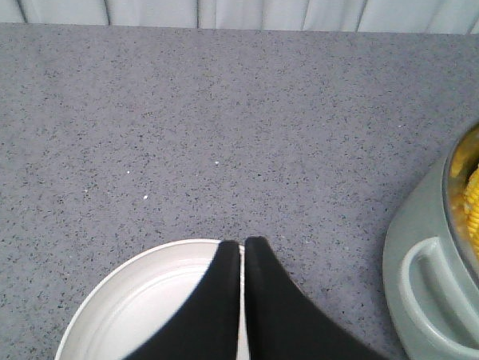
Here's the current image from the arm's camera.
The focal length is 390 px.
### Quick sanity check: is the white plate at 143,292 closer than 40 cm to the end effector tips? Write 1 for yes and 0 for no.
1

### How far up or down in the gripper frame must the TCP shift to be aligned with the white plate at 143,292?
14.6 cm down

